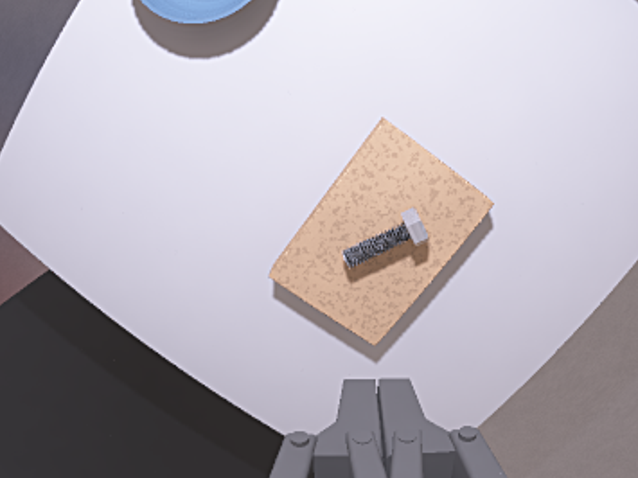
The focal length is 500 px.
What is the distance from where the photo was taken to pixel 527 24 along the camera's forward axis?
0.34 meters

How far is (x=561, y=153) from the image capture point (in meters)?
0.38

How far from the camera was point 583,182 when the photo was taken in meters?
0.38

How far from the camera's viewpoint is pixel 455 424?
46.6cm

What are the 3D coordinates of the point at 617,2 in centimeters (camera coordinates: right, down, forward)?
(24.7, -19.2, 33.0)

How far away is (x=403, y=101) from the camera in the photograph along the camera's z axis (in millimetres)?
371

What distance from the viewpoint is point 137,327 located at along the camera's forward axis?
1.484 feet

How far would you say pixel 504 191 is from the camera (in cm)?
38.8

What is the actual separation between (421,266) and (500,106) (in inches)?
5.56

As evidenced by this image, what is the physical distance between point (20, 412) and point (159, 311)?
0.34 m

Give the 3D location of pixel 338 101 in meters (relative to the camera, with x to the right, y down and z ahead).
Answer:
(0.015, -0.105, 0.374)

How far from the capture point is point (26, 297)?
745 millimetres

